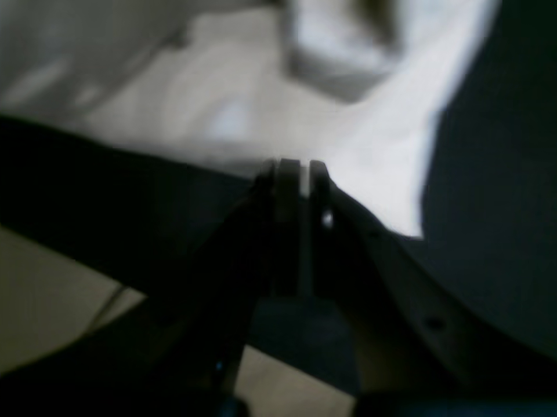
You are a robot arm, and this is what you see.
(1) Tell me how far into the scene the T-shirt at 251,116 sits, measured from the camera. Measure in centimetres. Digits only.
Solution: 16.9
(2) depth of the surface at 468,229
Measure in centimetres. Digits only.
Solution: 17.1
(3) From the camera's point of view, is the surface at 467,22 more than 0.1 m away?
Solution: yes
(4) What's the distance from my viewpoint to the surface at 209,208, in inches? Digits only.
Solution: 7.3
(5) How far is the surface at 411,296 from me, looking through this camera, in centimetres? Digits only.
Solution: 5.9
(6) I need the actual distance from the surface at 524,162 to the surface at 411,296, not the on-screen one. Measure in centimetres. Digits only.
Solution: 15.1
